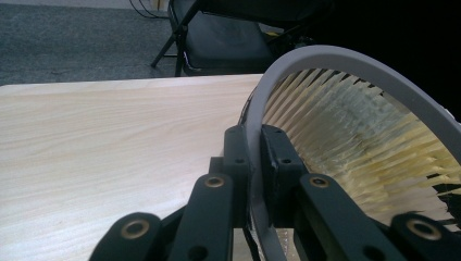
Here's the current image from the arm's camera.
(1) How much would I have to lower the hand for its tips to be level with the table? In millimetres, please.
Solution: The tool tip's height over the table is 259mm.
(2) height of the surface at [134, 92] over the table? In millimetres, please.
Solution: The surface at [134, 92] is 0mm above the table.
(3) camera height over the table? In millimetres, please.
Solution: The camera is 351mm above the table.
